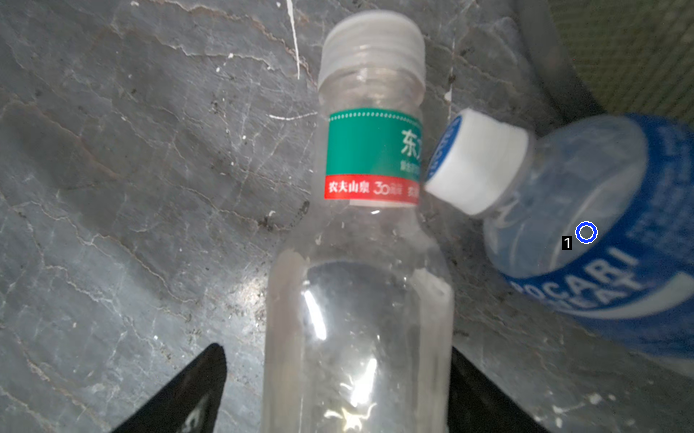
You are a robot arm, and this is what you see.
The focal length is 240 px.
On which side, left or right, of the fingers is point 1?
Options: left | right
right
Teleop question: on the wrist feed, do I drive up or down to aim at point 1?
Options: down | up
up
